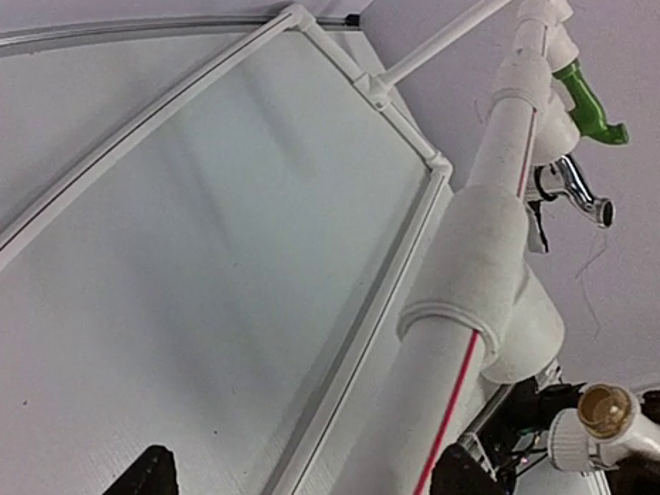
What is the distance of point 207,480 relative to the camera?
44.5 cm

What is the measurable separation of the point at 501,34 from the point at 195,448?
0.784 metres

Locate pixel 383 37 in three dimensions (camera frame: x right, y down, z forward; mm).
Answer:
(112, -424, 916)

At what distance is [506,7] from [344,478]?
83.3 cm

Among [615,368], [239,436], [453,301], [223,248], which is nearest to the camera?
[453,301]

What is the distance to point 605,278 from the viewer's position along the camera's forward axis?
30.19 inches

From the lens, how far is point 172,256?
0.504m

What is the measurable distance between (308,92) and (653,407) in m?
0.633

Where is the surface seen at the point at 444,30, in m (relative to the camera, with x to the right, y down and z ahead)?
(0.174, -0.320, 0.657)

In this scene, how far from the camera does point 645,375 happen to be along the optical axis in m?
0.753

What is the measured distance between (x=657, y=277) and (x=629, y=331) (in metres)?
0.118

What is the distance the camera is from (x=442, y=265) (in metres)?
0.147

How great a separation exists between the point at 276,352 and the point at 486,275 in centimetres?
43.0

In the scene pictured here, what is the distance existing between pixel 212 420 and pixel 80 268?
0.205 meters

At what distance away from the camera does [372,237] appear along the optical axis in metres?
0.706

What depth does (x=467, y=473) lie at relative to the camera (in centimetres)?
8.2

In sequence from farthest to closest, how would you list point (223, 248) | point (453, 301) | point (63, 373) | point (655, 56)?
point (655, 56)
point (223, 248)
point (63, 373)
point (453, 301)

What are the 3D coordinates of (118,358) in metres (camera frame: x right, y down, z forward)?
(-0.204, 0.110, 0.433)

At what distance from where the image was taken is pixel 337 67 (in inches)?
31.18

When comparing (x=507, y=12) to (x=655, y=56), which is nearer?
(x=655, y=56)

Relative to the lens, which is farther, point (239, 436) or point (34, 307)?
point (239, 436)

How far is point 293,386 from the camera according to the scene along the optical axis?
0.544m

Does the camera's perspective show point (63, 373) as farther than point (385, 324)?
No
